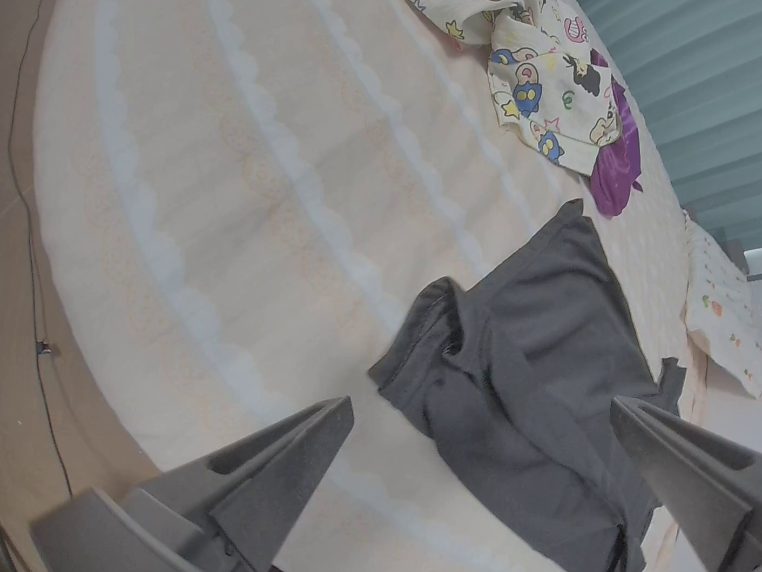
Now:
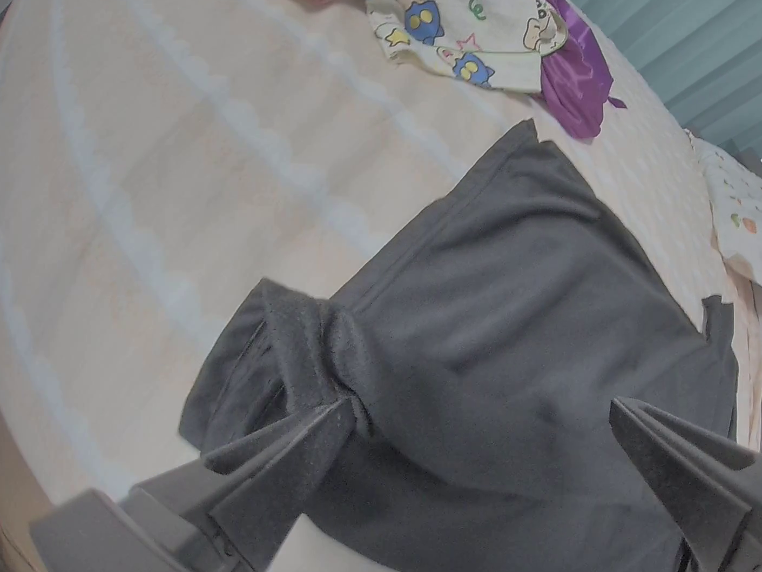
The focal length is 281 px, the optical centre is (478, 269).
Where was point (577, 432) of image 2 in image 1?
[570, 421]
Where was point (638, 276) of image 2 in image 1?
[622, 328]
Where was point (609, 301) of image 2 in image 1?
[601, 341]
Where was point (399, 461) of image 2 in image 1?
[485, 410]
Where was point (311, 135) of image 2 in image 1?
[455, 179]
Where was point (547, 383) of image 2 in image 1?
[561, 383]
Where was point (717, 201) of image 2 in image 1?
[694, 281]
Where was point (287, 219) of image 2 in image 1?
[439, 238]
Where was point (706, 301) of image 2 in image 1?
[665, 361]
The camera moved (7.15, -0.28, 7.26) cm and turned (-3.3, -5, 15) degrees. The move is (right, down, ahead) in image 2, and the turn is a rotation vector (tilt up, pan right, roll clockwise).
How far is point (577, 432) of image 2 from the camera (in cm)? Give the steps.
Match in image 1: (570, 421)
Lens distortion: too large to triangulate
Depth ≈ 14.6 cm
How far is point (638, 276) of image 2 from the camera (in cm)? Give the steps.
Match in image 1: (622, 328)
Lens distortion: too large to triangulate
Depth ≈ 23.8 cm
